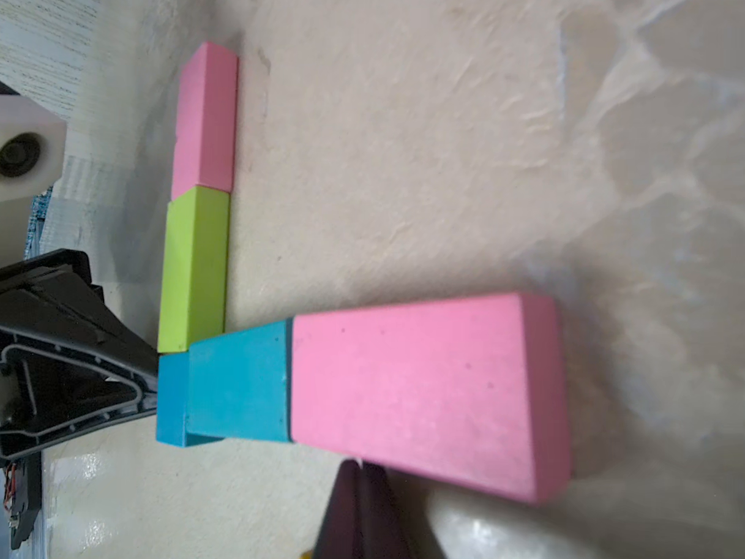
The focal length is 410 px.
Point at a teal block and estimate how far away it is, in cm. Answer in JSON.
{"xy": [238, 400], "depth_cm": 12.0}
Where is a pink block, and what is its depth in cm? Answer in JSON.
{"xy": [430, 389], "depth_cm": 7.4}
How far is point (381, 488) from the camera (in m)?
0.083
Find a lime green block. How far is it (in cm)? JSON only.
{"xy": [197, 213], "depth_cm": 16.2}
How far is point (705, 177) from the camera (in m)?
0.062
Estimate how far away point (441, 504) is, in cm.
8.7
